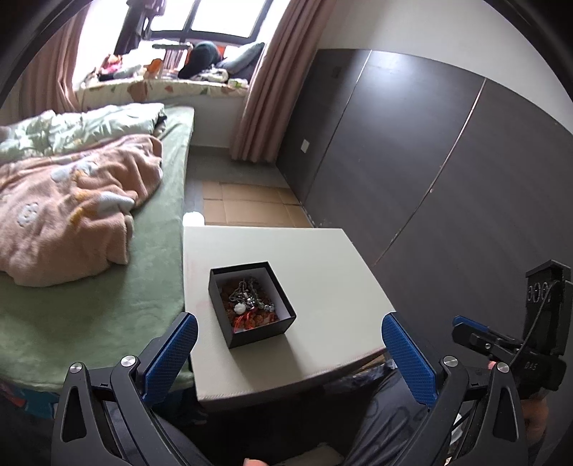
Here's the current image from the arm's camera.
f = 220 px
**At which pixel can you see a pale table, and how far away, in millimeters?**
x=322, y=280, 475 mm

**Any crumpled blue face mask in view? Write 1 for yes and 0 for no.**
0

**Of pixel x=256, y=199 and pixel x=383, y=105, which sits deeper in the scene? Answer in a sentence.**
Seen from the camera, of pixel x=256, y=199 and pixel x=383, y=105 the further one is pixel x=256, y=199.

**Estimate the real-world distance between the black open box at x=250, y=304 and pixel x=197, y=173. (in millimeters) Answer in a sentence.**
A straight line from the black open box at x=250, y=304 to pixel x=197, y=173 would be 1442 mm long.

**Where in the image do you see the dark panelled wall, and how far from the camera (in millimeters)?**
x=447, y=179, 612 mm

